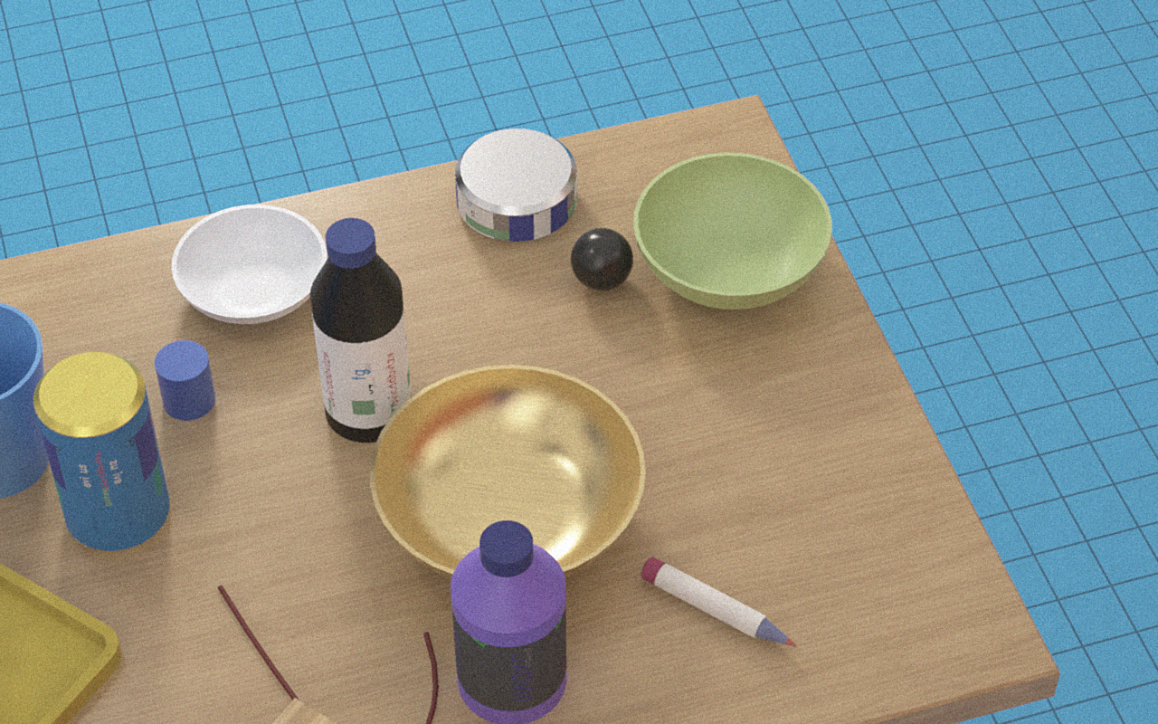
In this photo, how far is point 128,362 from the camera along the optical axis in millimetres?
1462

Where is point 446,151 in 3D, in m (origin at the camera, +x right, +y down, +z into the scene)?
(-0.142, -0.226, 2.615)

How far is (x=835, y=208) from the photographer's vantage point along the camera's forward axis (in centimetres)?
255.8

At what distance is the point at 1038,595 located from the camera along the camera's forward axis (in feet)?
7.331

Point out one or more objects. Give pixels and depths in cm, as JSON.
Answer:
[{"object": "bottle", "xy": [359, 333], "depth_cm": 149.4}, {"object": "bowl", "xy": [732, 229], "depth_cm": 169.2}]

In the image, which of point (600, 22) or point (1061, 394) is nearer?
point (1061, 394)

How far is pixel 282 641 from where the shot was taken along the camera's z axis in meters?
1.474

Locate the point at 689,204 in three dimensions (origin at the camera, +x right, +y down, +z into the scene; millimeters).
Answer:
(77, -110, 1692)

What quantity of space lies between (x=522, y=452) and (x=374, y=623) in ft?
0.513

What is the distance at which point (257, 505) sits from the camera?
1.542m

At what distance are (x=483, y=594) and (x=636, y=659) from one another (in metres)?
0.145

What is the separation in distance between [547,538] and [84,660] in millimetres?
292

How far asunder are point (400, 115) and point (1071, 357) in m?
0.770

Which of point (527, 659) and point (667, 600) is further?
point (667, 600)

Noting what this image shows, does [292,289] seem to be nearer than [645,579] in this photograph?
No

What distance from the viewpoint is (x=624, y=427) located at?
152.6 centimetres

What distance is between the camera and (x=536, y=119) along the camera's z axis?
104.25 inches

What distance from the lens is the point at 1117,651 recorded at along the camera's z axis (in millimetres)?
2195
